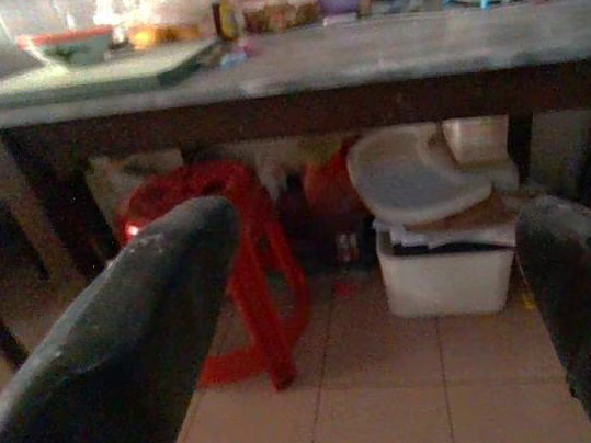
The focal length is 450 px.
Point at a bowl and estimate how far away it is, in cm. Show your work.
Position in the image: (71, 47)
Endpoints: (63, 33), (67, 65)
Span in the image = sqrt((67 - 63)^2 + (65 - 33)^2) = 32 px
True span ≈ 5.2 cm
Depth = focal length * true span / span in the image = 450 * 5.2 / 32 = 73.1 cm
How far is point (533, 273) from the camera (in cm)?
9.5
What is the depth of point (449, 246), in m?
0.959
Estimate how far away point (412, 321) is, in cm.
106.3
